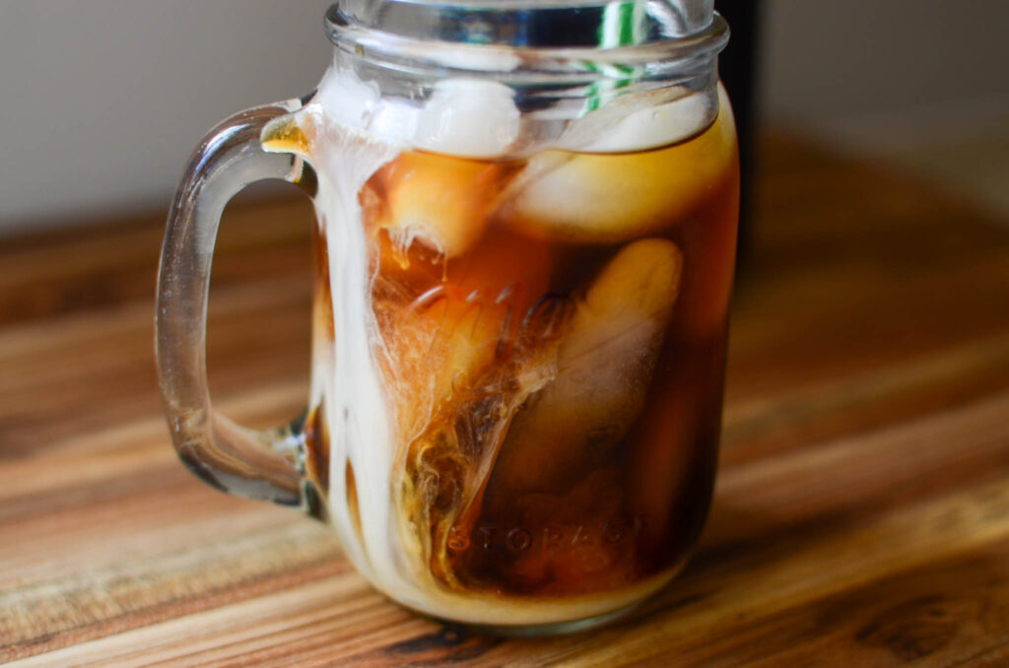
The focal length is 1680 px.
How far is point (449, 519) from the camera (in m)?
0.32
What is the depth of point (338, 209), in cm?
31.3
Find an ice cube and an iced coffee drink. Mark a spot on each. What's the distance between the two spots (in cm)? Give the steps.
Ice cube: at (594, 374), depth ≈ 30.9 cm
Iced coffee drink: at (513, 346), depth ≈ 30.4 cm
Gap across the image ≈ 1.6 cm
Depth gap = 30.9 - 30.4 = 0.5 cm
Straight-line distance = √(gap across the image² + depth gap²) = √(1.6² + 0.5²) = 1.7 cm
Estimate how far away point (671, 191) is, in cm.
30.4
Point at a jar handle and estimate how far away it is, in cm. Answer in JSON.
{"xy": [187, 318], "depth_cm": 33.0}
